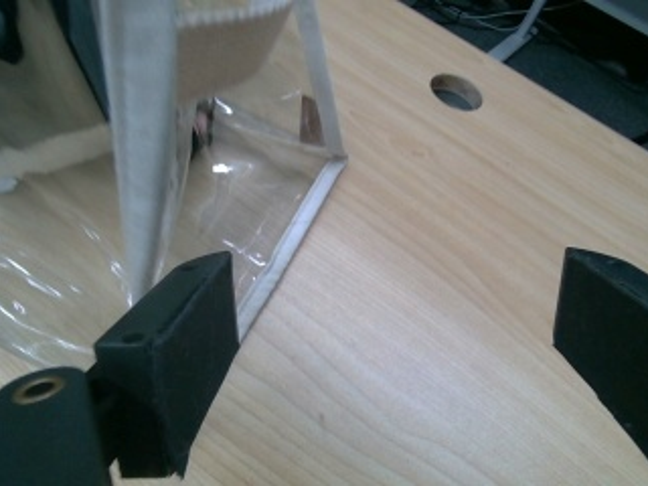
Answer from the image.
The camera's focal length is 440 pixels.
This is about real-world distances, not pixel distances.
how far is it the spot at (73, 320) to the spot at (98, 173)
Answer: 3.7 inches
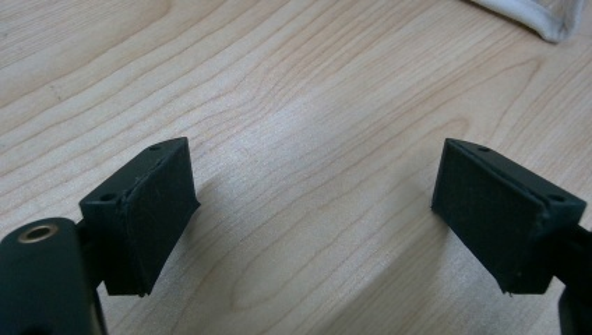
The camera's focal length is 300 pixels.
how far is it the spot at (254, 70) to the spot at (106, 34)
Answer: 2.7 inches
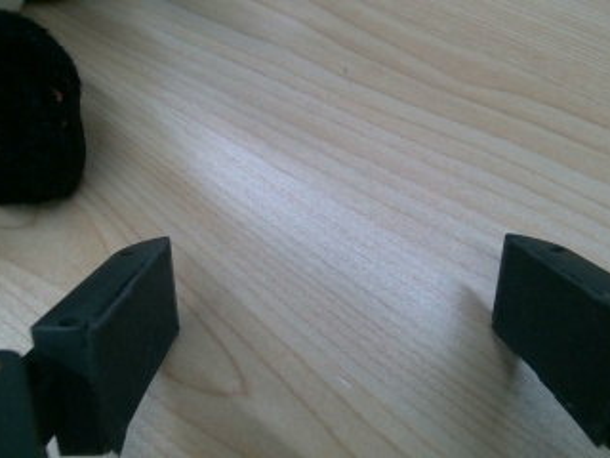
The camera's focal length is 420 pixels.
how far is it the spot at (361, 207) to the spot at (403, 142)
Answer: 1.1 inches
